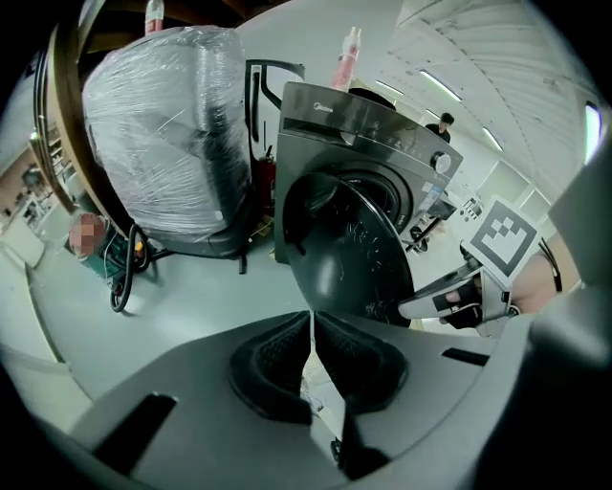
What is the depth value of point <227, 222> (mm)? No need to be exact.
663
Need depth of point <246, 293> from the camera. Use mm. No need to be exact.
728
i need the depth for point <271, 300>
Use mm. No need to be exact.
736
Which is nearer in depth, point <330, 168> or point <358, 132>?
point <358, 132>
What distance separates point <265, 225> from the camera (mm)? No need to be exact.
1027
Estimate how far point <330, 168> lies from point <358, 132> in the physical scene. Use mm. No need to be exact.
127
